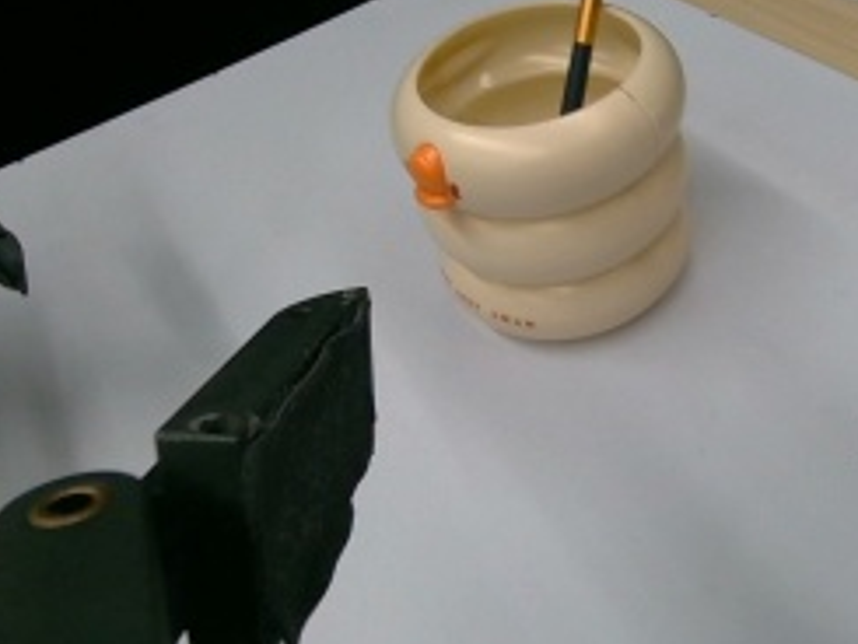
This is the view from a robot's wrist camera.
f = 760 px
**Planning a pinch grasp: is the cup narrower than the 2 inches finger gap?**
no

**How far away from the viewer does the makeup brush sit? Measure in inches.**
Around 11.6 inches.

